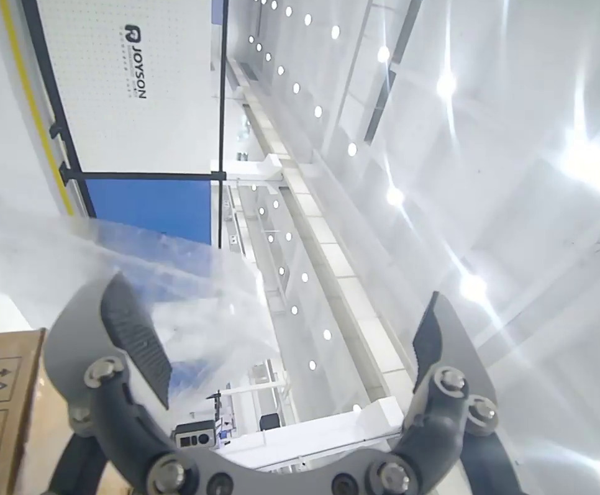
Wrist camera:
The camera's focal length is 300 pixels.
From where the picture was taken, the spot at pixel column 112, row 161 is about 2.171 metres away.
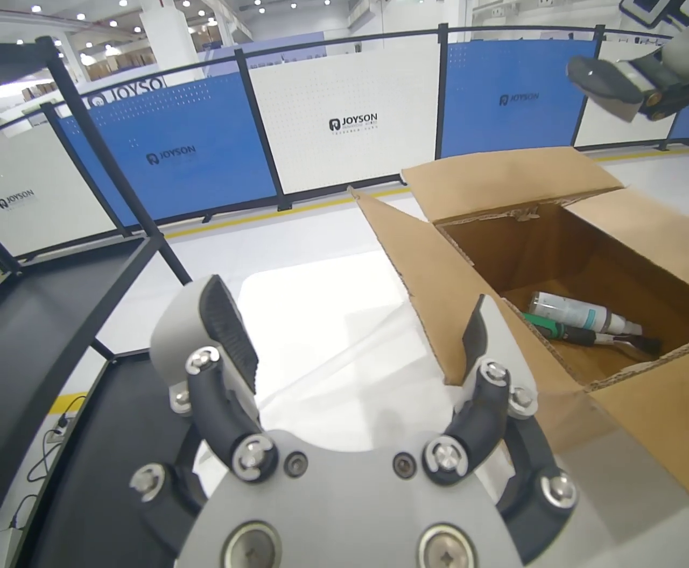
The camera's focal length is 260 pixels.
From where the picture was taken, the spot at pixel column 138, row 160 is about 1.980 metres away.
